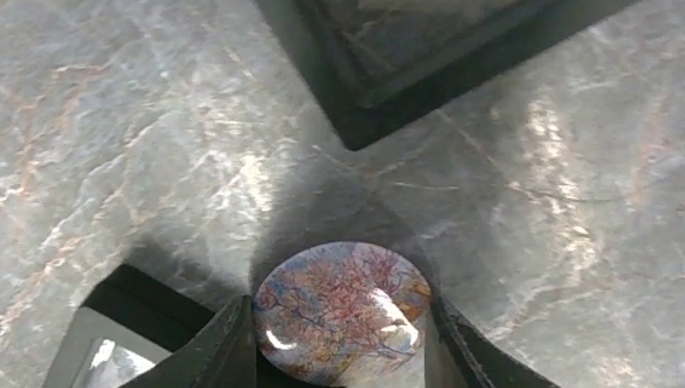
Input: Tell me the distance from the camera to the spot at pixel (32,221). Give it in centimeters. Roughly is fine.
Output: Approx. 16 cm
Input: Can you tell me whether the spot at pixel (573,69) or the spot at pixel (627,323) is closer to the camera?
Output: The spot at pixel (573,69)
Input: Are the camera and the spot at pixel (393,300) more than 8 cm apart? Reply YES or NO.
Output: YES
Input: How far off is the spot at pixel (586,100) from whoever took this picture? Give it in centimeters. Roughly is fine.
Output: Approx. 13 cm
Input: Would you say the spot at pixel (315,184) lies more than 6 cm from where the camera is? Reply YES or NO.
Output: YES
Input: At what distance from the camera does the spot at pixel (335,211) appear? Give it in centimeters. Roughly is fine.
Output: Approx. 14 cm
Input: The spot at pixel (315,184) from the spot at pixel (627,323), distance? Give it in centimeters. Roughly is fine.
Output: Approx. 8 cm
